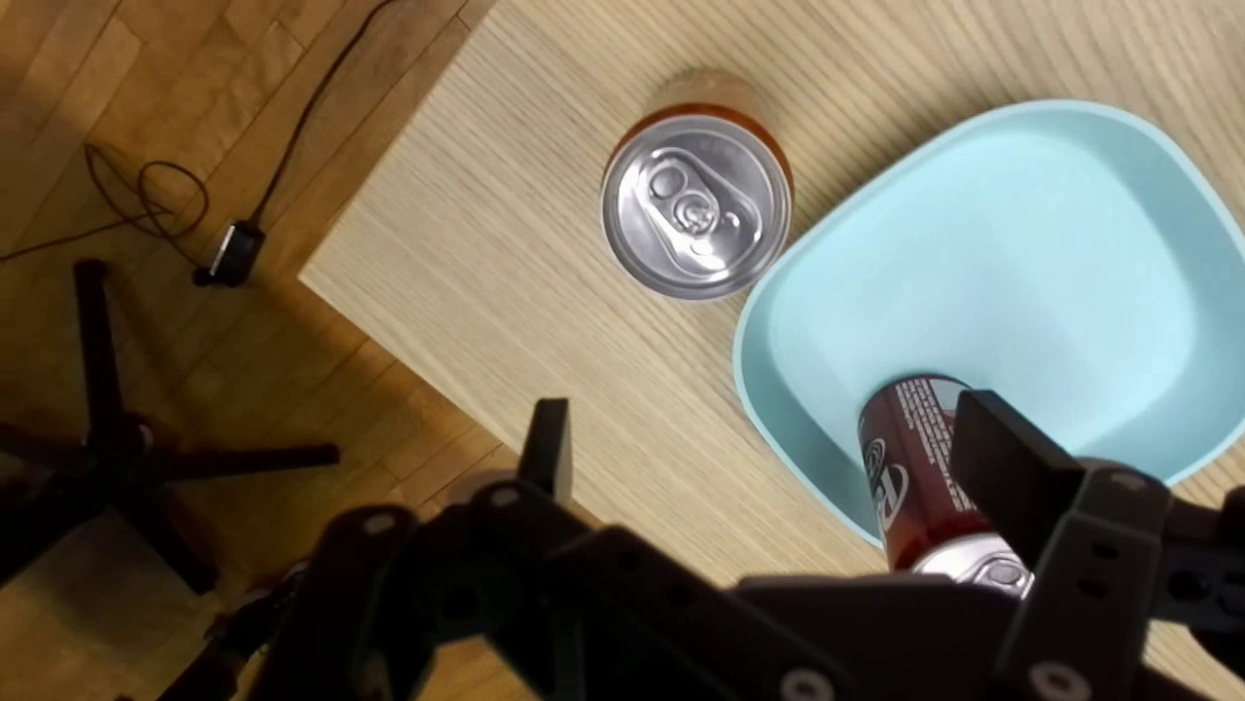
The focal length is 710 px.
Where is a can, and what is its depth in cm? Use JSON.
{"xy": [697, 171], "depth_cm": 19.0}
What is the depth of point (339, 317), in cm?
123.8
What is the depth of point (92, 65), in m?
1.123
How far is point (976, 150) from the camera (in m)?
0.272
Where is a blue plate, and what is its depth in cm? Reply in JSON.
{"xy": [1022, 269], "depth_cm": 29.0}
